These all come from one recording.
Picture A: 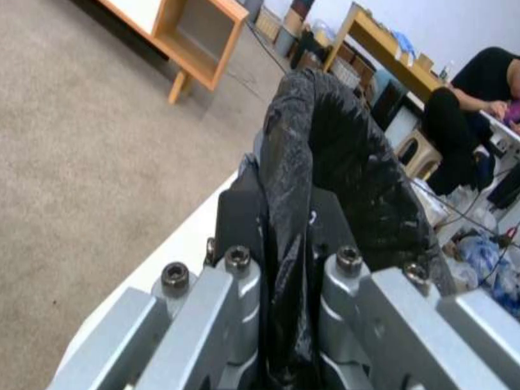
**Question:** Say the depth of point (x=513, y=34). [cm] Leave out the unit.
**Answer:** 372.2

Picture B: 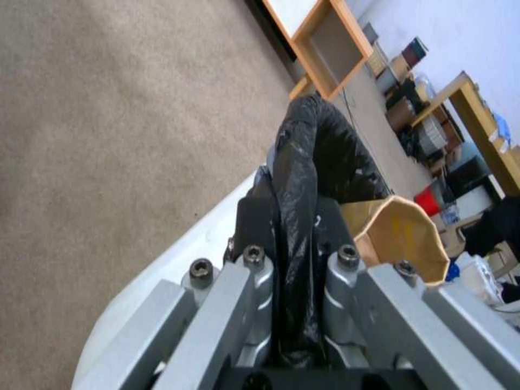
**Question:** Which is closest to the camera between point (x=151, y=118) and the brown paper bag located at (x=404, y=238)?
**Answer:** brown paper bag located at (x=404, y=238)

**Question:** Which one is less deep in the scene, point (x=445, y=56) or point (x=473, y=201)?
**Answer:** point (x=473, y=201)

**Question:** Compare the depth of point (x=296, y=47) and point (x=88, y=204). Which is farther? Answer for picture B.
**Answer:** point (x=296, y=47)

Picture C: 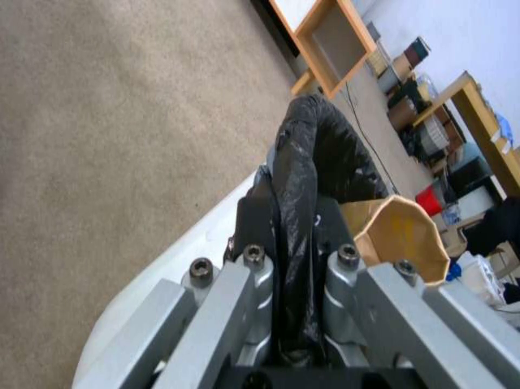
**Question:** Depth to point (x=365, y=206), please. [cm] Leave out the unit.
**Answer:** 20.0

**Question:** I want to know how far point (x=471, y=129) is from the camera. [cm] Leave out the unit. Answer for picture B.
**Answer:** 302.3

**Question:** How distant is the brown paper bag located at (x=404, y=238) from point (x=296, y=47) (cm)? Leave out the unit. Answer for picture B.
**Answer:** 125.7

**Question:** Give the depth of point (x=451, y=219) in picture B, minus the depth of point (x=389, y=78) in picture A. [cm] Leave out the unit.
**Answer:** -100.8

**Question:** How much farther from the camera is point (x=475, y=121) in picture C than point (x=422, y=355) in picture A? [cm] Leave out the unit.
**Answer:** 283.6

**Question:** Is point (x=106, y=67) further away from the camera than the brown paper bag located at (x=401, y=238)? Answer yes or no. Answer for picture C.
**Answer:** Yes

